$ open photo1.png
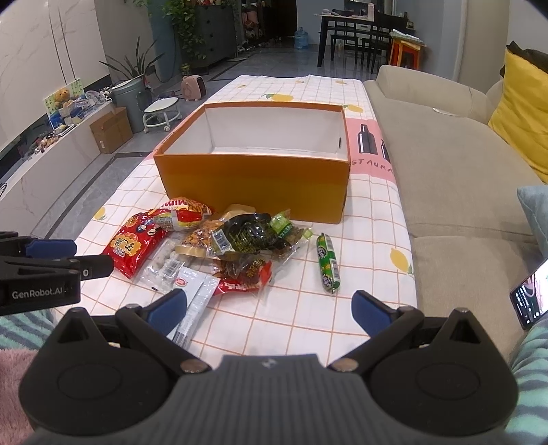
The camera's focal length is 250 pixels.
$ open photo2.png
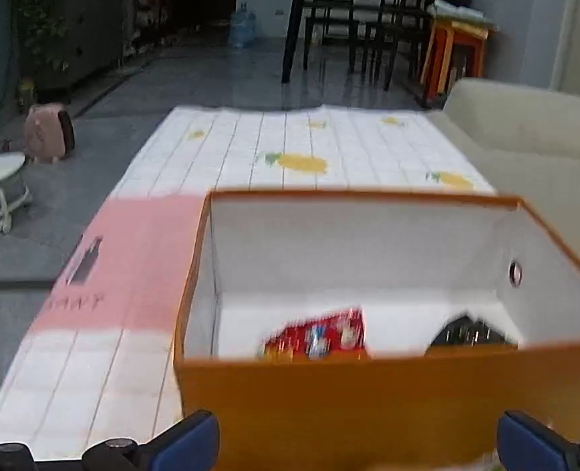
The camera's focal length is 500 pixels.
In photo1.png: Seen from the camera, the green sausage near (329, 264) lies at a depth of 32.7 cm.
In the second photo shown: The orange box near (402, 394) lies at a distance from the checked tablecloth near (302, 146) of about 66.7 cm.
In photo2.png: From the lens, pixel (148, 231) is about 60.1 cm away.
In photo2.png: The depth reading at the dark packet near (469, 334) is 39.3 cm.
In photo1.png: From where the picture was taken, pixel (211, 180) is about 38.0 cm away.
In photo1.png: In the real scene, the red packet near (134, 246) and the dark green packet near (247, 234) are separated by 18.7 cm, point to point.
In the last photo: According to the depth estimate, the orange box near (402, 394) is 26.3 cm from the camera.
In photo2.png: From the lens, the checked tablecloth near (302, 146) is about 88.2 cm away.
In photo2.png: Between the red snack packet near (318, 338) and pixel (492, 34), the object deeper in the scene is pixel (492, 34).
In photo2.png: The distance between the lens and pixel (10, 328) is 104.7 cm.
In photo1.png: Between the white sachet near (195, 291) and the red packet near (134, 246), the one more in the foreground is the white sachet.
